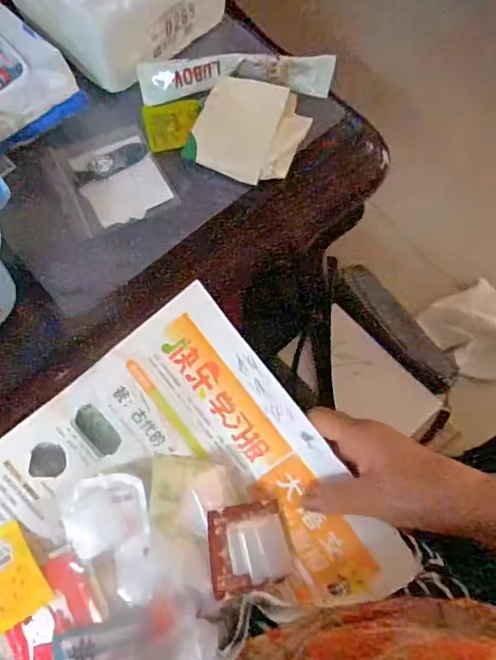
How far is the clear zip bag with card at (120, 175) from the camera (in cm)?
42.6
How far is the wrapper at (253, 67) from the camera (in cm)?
44.3
